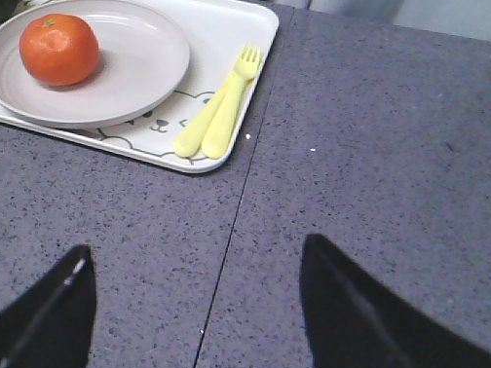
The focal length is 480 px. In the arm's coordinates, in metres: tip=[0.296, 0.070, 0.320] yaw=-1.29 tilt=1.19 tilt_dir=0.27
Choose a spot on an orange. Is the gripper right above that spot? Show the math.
Orange: pixel (58, 48)
Spot straight below the gripper: below the image
Offset right in the image ~ -0.120 m
Offset up in the image ~ 0.306 m
Image right, in the arm's axes = (cos(yaw), sin(yaw)) = (cos(-1.29), sin(-1.29)) = (0.277, -0.961)
Image up, in the arm's axes = (-sin(yaw), cos(yaw)) = (0.961, 0.277)
Move = offset right * image right + offset up * image up = -0.120 * (0.277, -0.961) + 0.306 * (0.961, 0.277) = (0.261, 0.200) m
Goal = tip + move = (0.296, 0.070) + (0.261, 0.200) = (0.557, 0.270) m
Length of the move = sqrt(0.261**2 + 0.200**2) = 0.329 m
Lined up (within 0.02 m)? 0.329 >= 0.02, so no
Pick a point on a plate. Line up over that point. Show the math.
Plate: pixel (143, 46)
Spot straight below the gripper: below the image
Offset right in the image ~ -0.055 m
Offset up in the image ~ 0.387 m
Image right, in the arm's axes = (cos(yaw), sin(yaw)) = (cos(-1.29), sin(-1.29)) = (0.277, -0.961)
Image up, in the arm's axes = (-sin(yaw), cos(yaw)) = (0.961, 0.277)
Move = offset right * image right + offset up * image up = -0.055 * (0.277, -0.961) + 0.387 * (0.961, 0.277) = (0.357, 0.160) m
Goal = tip + move = (0.296, 0.070) + (0.357, 0.160) = (0.653, 0.230) m
Length of the move = sqrt(0.357**2 + 0.160**2) = 0.391 m
Already lined up (within 0.02 m)? 0.391 >= 0.02, so no
